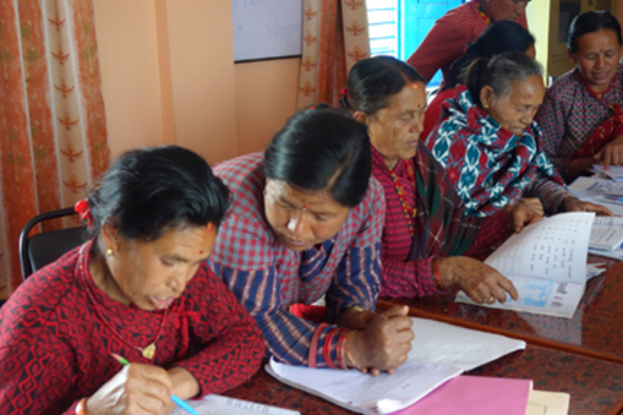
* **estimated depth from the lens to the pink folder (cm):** 165
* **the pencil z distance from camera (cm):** 159
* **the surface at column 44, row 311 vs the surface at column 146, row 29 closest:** surface at column 44, row 311
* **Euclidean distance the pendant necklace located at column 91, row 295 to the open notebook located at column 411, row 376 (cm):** 53
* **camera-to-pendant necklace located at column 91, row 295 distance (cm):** 168
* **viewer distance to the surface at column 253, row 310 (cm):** 189
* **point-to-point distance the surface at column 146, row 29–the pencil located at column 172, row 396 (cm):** 231
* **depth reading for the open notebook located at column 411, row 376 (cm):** 177
